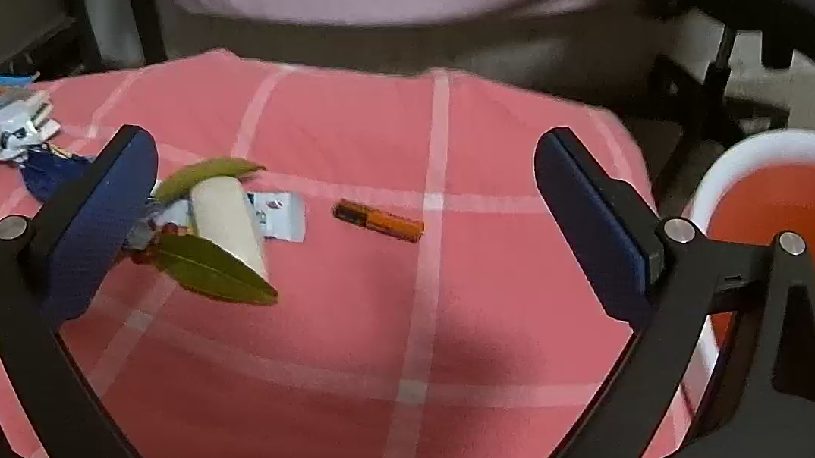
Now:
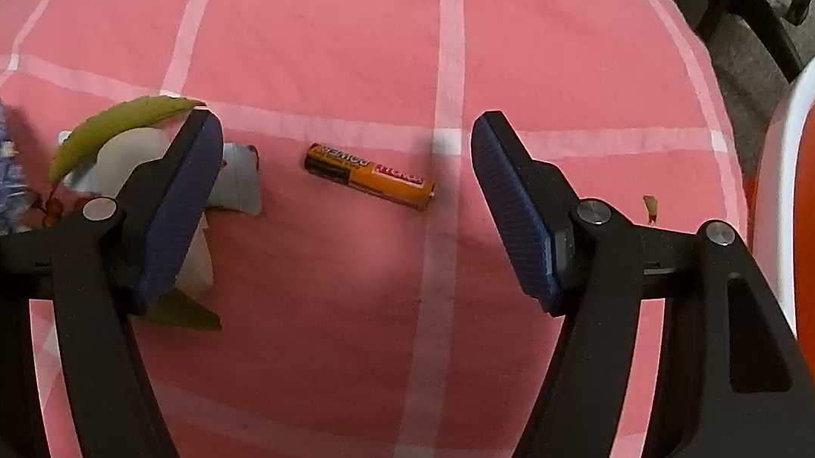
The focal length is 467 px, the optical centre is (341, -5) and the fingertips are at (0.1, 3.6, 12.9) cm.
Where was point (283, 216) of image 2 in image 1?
[320, 244]
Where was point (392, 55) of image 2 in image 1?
[397, 146]
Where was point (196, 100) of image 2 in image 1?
[261, 166]
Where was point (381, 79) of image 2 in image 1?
[389, 162]
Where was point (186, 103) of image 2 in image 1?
[252, 165]
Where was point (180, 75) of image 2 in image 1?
[243, 152]
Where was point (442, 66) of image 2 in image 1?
[432, 154]
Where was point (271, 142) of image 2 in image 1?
[312, 199]
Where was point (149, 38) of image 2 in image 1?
[218, 125]
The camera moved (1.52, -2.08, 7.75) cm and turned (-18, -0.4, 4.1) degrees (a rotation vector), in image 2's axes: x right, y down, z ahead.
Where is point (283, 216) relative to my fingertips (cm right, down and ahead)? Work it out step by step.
Match in image 1: (320, 244)
Lens distortion: too large to triangulate
Depth ~ 12.8 cm
Right of the camera ~ -1.7 cm
Down from the camera ~ 6.6 cm
From the fingertips = (right, down, depth) - fingertips = (-1.7, 6.6, 12.8) - (0.1, 3.6, 12.9) = (-1.8, 3.0, -0.1) cm
Between the fingers? no
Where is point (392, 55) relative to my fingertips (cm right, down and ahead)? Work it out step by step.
Match in image 1: (397, 146)
Lens distortion: too large to triangulate
Depth ~ 16.6 cm
Right of the camera = (x - centre x) * depth / focal length = (392 - 341) * 16.6 / 467 = 1.8 cm
Down from the camera = (y - centre y) * depth / focal length = (55 - (-5)) * 16.6 / 467 = 2.1 cm
From the fingertips = (right, down, depth) - fingertips = (1.8, 2.1, 16.6) - (0.1, 3.6, 12.9) = (1.7, -1.5, 3.7) cm
Between the fingers? no
